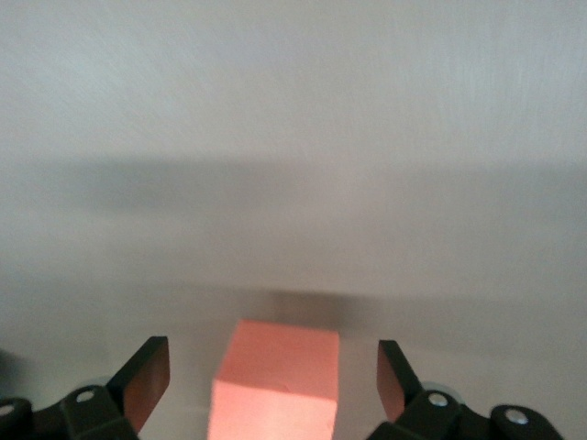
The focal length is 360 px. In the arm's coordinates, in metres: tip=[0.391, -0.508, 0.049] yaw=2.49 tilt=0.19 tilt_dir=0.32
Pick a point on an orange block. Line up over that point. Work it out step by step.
Orange block: at (275, 384)
Going straight down, the gripper lands at: (289, 303)
Offset right in the image ~ 0.000 m
Offset up in the image ~ -0.019 m
Image right, in the arm's axes = (cos(yaw), sin(yaw)) = (cos(2.49), sin(2.49)) = (-0.795, 0.606)
Image up, in the arm's axes = (-sin(yaw), cos(yaw)) = (-0.606, -0.795)
Move = offset right * image right + offset up * image up = 0.000 * (-0.795, 0.606) + (-0.019) * (-0.606, -0.795) = (0.012, 0.015) m
New position = tip + move = (0.391, -0.508) + (0.012, 0.015) = (0.403, -0.493) m
Length of the move = sqrt(0.012**2 + 0.015**2) = 0.019 m
Lined up already (within 0.02 m)? 0.019 < 0.02, so yes
